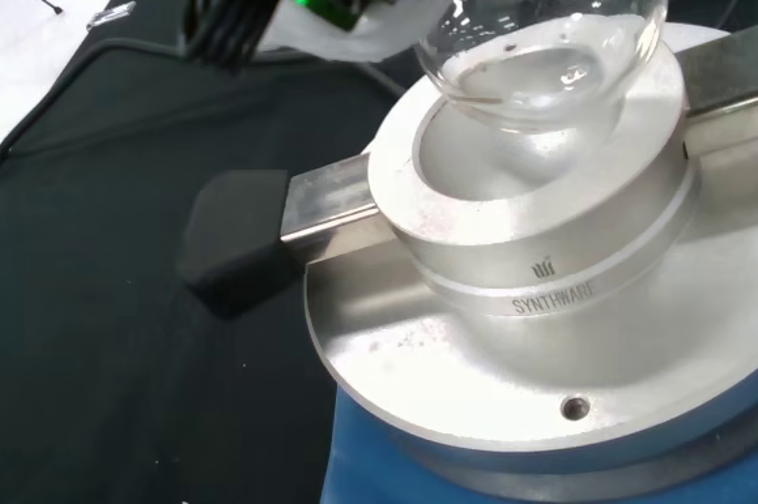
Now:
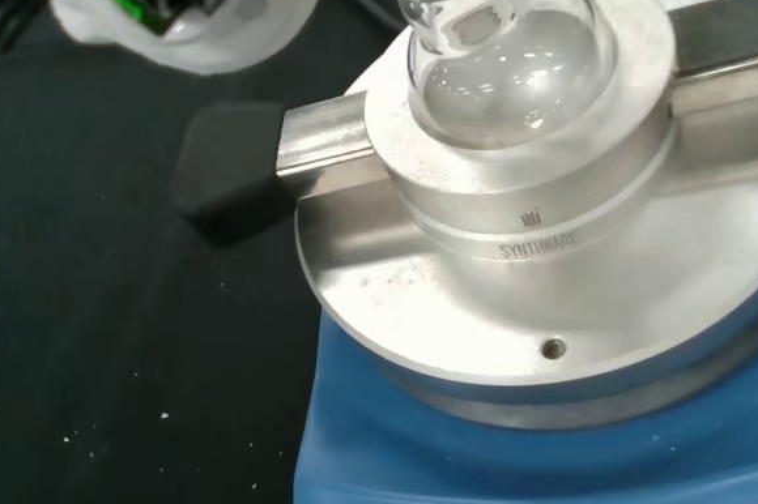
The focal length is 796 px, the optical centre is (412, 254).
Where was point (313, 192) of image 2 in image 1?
[320, 257]
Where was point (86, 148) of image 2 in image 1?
[114, 236]
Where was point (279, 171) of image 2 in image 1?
[283, 236]
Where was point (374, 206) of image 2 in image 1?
[384, 269]
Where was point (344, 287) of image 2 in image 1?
[352, 353]
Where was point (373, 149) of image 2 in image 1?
[376, 207]
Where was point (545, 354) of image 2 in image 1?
[567, 415]
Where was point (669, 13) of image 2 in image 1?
[676, 54]
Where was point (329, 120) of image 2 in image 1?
[334, 183]
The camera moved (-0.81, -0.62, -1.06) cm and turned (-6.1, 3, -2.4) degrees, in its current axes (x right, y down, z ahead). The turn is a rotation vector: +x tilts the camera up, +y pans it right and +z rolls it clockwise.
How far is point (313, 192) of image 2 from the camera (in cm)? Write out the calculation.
Match in image 1: (320, 257)
Lens distortion: small
Corrected for the turn = (320, 257) rotated by (6.1, -3, 2.4) degrees = (279, 167)
Disparity in x = 279 − 313 = -34 px
Pixels from centre = 279 − 412 = -133 px
Depth = (focal length × move right − pixels from centre × move ahead) ÷ disparity = (796 × (-0.81) − (-133) × (-1.06)) ÷ (-34) = (-644.76 − 140.98) ÷ (-34) = -785.74 ÷ (-34) = 23.1 cm
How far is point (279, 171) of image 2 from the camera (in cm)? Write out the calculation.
Match in image 1: (283, 236)
Lens distortion: small
Corrected for the turn = (283, 236) rotated by (6.1, -3, 2.4) degrees = (241, 144)
Disparity in x = 241 − 279 = -38 px
Pixels from centre = 241 − 412 = -171 px
Depth = (focal length × move right − pixels from centre × move ahead) ÷ disparity = (796 × (-0.81) − (-171) × (-1.06)) ÷ (-38) = (-644.76 − 181.26) ÷ (-38) = -826.02 ÷ (-38) = 21.7 cm
